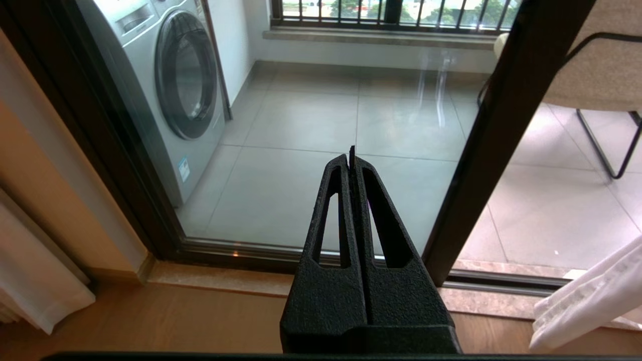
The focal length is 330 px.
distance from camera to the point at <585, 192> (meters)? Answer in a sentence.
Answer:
Relative to the camera, the point at <585, 192> sits at a depth of 1.55m.
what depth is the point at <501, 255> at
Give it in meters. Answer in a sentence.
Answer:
In camera coordinates, the point at <501, 255> has a depth of 1.30m.
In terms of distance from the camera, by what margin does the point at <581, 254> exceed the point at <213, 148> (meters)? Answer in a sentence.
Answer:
Seen from the camera, the point at <581, 254> lies further off than the point at <213, 148> by about 0.42m.
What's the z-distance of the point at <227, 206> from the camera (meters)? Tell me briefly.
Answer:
The depth of the point at <227, 206> is 1.03m.
